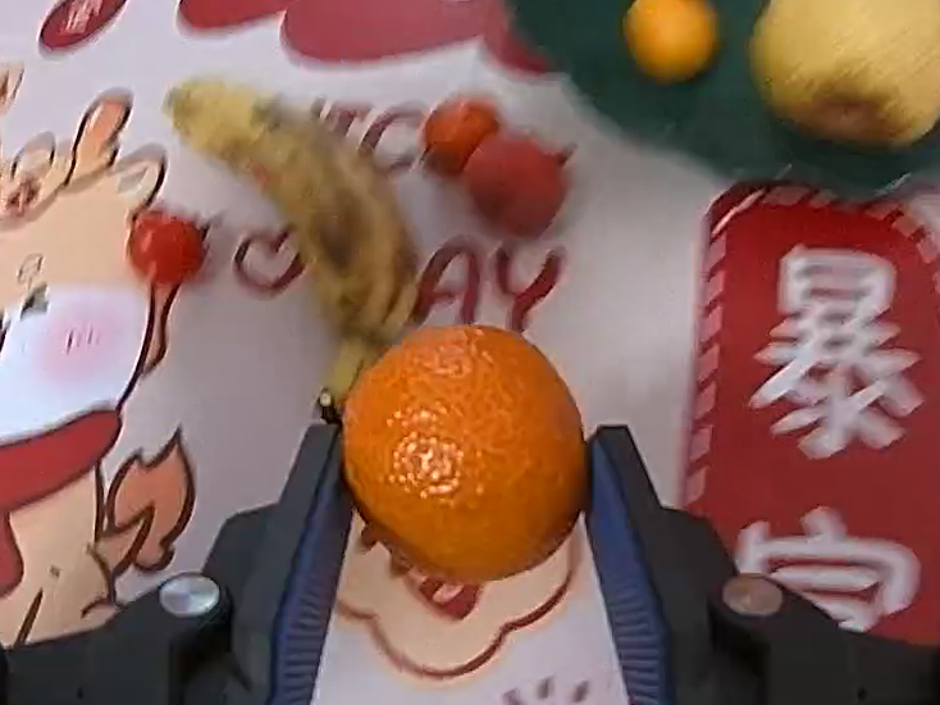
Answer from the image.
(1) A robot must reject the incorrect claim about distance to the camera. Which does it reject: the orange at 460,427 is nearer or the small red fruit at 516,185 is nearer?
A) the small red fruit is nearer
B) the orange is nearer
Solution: A
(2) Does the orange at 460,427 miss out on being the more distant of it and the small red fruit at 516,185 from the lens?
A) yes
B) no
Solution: A
